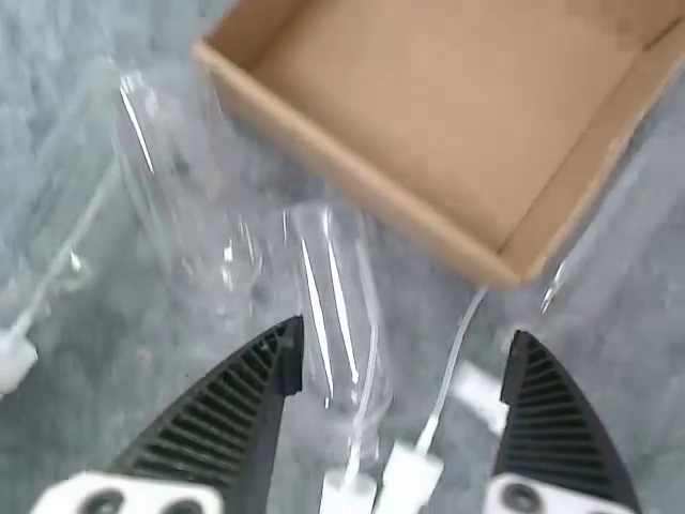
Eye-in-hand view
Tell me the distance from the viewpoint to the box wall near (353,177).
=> 20.0 centimeters
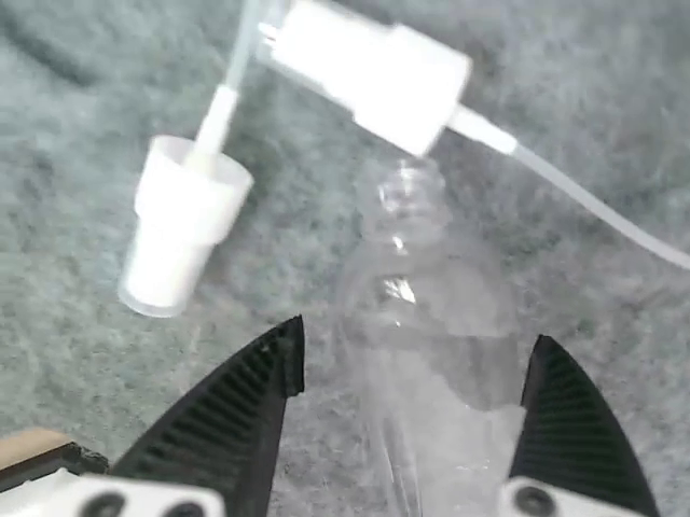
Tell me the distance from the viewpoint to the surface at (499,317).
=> 14.4 centimeters
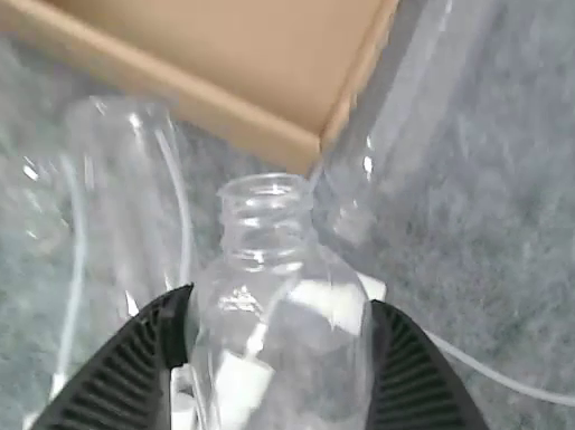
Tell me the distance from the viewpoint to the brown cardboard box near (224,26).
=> 23.3 centimeters
